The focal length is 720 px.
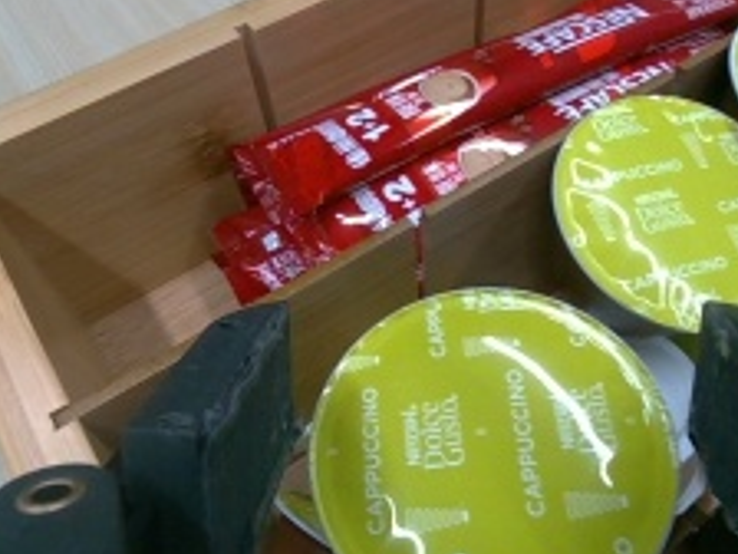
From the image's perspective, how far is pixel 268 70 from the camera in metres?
0.181

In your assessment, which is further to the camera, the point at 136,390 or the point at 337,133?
the point at 337,133

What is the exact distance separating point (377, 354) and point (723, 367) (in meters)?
0.049

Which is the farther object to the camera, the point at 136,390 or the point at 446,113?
the point at 446,113

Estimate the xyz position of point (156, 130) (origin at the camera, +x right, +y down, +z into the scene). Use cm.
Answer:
(-5.0, -3.5, 17.5)

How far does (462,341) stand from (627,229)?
0.156 feet

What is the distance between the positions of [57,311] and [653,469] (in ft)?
0.441

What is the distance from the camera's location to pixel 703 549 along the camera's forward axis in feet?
0.454

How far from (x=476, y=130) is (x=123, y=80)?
0.082 meters

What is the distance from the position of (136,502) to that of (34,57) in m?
0.270

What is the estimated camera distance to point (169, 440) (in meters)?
0.068

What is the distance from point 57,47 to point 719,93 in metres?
0.247

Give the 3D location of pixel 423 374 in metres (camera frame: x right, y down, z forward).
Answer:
(0.008, 0.015, 0.108)

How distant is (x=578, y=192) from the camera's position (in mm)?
135

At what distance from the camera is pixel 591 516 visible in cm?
9.4

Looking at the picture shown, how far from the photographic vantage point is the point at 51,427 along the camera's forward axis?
118 millimetres

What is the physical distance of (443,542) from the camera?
0.094 m

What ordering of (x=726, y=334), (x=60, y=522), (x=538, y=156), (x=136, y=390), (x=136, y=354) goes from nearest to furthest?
1. (x=60, y=522)
2. (x=726, y=334)
3. (x=136, y=390)
4. (x=538, y=156)
5. (x=136, y=354)

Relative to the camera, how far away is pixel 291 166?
0.174 m

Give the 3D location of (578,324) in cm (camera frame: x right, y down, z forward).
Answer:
(2.8, 0.6, 9.5)

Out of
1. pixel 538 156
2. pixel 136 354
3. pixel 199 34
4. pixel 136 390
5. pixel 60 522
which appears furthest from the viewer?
pixel 136 354

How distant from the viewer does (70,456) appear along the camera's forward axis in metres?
0.115
